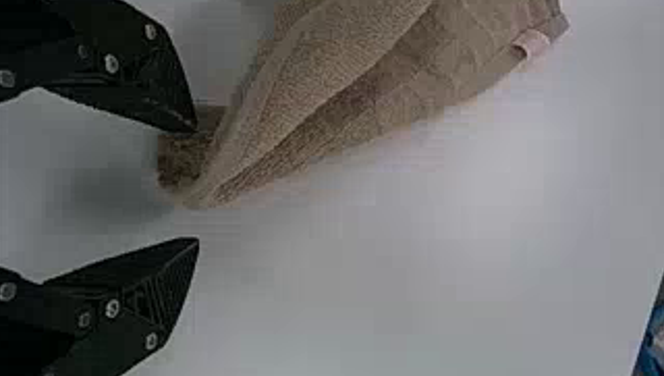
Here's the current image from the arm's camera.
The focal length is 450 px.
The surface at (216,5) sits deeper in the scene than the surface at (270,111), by 5.4cm.
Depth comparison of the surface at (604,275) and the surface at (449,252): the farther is the surface at (604,275).
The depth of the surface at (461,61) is 28.8cm.
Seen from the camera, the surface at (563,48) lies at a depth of 35.2cm.
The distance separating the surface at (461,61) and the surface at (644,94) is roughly 23.3cm.
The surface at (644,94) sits 39.9cm from the camera.
